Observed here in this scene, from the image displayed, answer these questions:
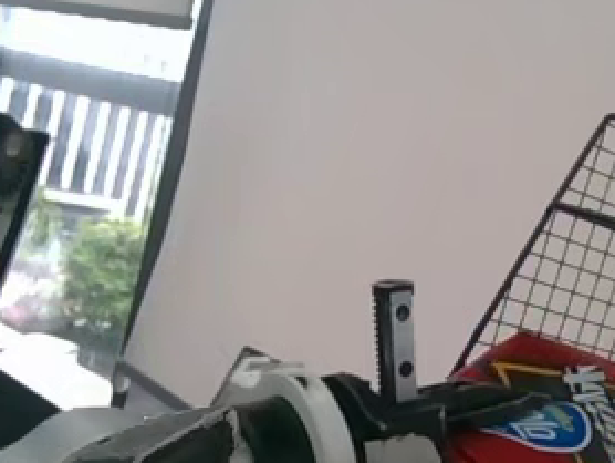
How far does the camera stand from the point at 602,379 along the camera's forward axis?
35.3 cm

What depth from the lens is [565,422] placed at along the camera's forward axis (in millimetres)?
326

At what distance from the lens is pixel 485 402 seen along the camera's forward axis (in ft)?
1.06

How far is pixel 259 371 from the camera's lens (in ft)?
1.03
